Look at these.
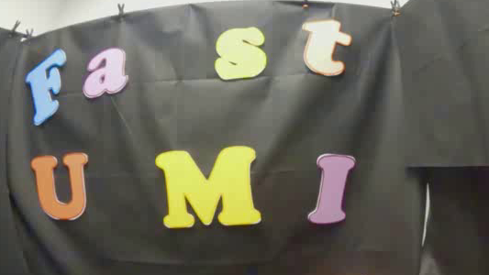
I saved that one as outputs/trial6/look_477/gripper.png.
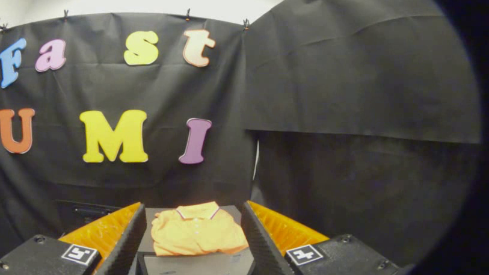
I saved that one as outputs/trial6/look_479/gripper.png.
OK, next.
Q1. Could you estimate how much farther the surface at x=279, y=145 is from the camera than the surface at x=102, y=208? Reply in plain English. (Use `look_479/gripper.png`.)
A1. Around 430 millimetres deeper.

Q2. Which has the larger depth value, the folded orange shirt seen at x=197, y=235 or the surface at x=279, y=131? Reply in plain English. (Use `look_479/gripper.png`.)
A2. The surface at x=279, y=131 is farther.

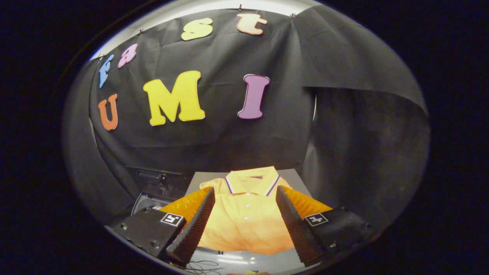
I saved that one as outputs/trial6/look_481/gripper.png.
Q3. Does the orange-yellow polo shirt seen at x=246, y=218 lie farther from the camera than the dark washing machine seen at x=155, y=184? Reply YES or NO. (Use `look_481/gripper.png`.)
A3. NO

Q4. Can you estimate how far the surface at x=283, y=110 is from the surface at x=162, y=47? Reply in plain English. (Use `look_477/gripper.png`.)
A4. The distance is about 576 millimetres.

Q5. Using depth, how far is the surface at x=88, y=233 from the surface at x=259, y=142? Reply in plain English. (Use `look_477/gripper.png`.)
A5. That's roughly 816 millimetres.

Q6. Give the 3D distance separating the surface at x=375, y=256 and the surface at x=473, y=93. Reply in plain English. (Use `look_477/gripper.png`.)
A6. 733 millimetres

